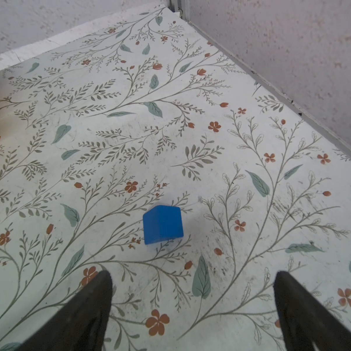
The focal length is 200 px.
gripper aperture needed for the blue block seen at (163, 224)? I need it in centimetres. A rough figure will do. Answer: Just about 4cm.
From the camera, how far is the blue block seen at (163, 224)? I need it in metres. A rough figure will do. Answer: Somewhere near 0.19m.
